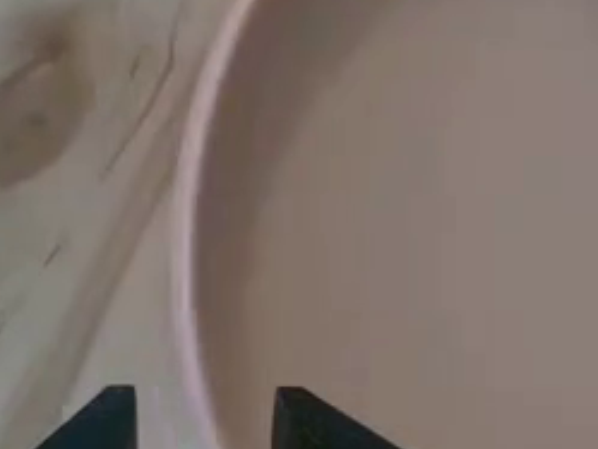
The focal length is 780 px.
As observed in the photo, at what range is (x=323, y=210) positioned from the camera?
18.2cm

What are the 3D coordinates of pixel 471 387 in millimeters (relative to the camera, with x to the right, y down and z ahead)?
(44, 43, 212)

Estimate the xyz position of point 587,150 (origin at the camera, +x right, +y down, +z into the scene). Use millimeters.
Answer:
(76, -20, 233)

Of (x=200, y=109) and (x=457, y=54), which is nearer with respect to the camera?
(x=200, y=109)

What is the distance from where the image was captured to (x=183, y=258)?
152 mm

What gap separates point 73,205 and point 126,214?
0.037ft

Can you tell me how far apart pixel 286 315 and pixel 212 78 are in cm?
5.5

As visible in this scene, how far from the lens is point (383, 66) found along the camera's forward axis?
19.1cm

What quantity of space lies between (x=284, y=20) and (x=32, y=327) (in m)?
0.083

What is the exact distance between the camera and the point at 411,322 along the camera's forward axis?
0.199m

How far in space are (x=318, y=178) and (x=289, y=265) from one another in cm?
2.1

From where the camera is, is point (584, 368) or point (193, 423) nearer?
point (193, 423)

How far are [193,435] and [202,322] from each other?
2.7cm

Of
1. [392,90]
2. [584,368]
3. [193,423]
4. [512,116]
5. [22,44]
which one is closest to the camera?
[22,44]

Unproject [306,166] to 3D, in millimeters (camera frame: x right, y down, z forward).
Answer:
(1, -13, 179)

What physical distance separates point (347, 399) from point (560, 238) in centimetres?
8.0

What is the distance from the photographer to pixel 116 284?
15.3cm

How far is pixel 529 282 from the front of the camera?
0.222 metres

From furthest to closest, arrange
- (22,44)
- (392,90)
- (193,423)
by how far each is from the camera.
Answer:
1. (392,90)
2. (193,423)
3. (22,44)

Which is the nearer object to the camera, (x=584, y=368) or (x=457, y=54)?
(x=457, y=54)

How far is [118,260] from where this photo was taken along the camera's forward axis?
0.153m

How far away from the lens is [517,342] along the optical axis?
0.221 metres

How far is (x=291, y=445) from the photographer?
0.094 meters
